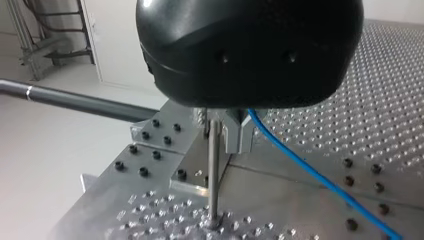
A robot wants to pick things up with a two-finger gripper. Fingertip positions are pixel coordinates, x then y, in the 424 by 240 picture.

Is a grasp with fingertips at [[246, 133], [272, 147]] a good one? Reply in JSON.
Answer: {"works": false, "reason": "misses"}

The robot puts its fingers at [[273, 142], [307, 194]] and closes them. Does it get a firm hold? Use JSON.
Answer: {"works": false, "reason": "misses"}

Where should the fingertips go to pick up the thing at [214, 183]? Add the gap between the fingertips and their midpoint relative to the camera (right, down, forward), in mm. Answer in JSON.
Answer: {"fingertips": [[201, 138], [225, 152]], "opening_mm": 25, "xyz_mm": [-1, 14, 227]}

